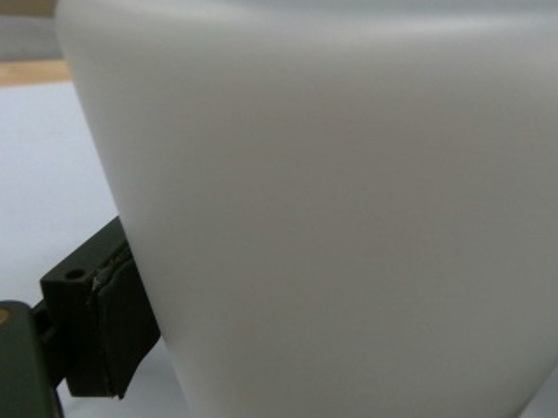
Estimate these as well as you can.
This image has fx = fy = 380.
i need the depth for the spot at pixel (457,321)
5.7 centimetres
Next, the distance between the spot at pixel (108,380) and the spot at pixel (93,370).
0.4 centimetres
Length of the straight line joining the spot at pixel (379,354) and the spot at pixel (4,335)?
5.9 centimetres
What's the depth of the spot at pixel (93,370) in this frame?
7.5 centimetres
Which sits closer to the camera, the spot at pixel (379,354) or the spot at pixel (74,208), in this frame?
the spot at pixel (379,354)
Along the viewing direction, how far away is the spot at pixel (419,314)?
5.7 centimetres
